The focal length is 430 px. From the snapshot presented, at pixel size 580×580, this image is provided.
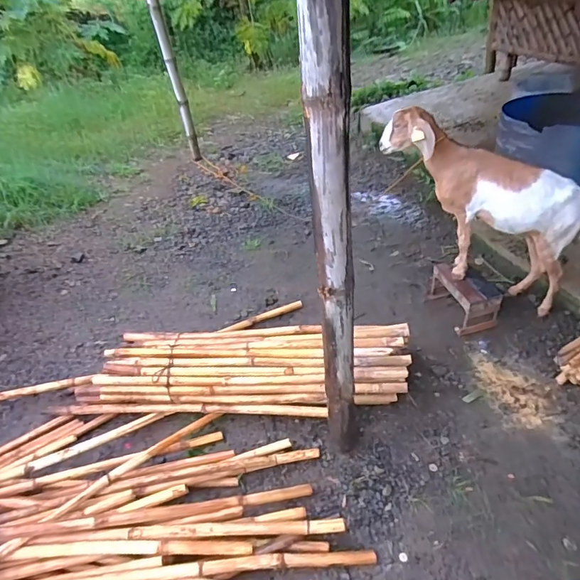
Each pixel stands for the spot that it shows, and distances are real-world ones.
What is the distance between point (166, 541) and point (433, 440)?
2.994ft

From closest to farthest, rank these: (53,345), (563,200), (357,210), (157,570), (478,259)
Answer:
1. (157,570)
2. (563,200)
3. (53,345)
4. (478,259)
5. (357,210)

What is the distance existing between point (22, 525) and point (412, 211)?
2.429 meters

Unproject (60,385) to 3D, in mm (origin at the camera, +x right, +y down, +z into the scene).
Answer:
(-970, 405, 1827)

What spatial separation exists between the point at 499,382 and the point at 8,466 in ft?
5.901

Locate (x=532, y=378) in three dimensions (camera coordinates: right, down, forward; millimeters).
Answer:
(952, 347, 1694)

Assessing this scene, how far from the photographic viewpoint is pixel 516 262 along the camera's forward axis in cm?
212.8

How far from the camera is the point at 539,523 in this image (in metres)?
1.280

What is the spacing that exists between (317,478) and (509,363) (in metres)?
0.930

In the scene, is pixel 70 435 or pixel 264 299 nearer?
pixel 70 435

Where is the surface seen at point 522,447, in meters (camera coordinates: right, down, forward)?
(0.783, 0.531, 1.456)

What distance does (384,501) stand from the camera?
137.7 cm

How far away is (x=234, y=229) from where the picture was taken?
2.747 meters

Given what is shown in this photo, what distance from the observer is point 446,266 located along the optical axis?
1.965 m

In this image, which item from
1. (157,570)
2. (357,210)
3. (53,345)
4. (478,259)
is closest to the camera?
(157,570)

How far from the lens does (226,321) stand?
6.904 feet

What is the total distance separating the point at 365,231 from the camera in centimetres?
262.3

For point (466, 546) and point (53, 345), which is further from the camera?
point (53, 345)

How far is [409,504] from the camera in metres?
1.364

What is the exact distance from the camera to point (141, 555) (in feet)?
3.950

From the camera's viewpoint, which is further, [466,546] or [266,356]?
[266,356]

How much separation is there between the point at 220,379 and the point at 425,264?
1278 mm

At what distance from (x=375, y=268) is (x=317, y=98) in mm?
1653
